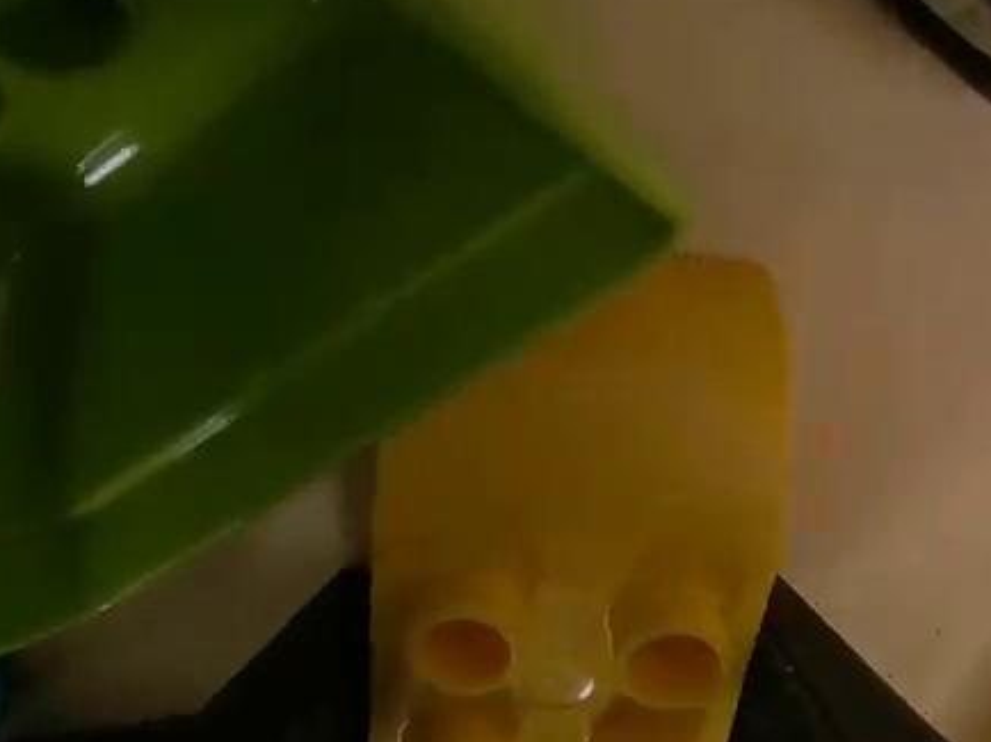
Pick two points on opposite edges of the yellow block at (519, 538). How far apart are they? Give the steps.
Real span ≈ 3.2 cm
Edge pixels: (374, 537), (785, 542)
Apparent span = sqrt((785 - 374)^2 + (542 - 537)^2) = 411 px
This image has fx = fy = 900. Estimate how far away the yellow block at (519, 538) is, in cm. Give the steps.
Depth = focal length * real span / apparent span = 900 * 3.2 / 411 = 7.0 cm
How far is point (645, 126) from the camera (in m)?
0.08
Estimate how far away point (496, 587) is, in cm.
6.8
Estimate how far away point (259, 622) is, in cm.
9.9
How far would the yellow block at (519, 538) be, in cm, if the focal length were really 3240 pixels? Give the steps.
Depth = focal length * real span / apparent span = 3240 * 3.2 / 411 = 25.2 cm
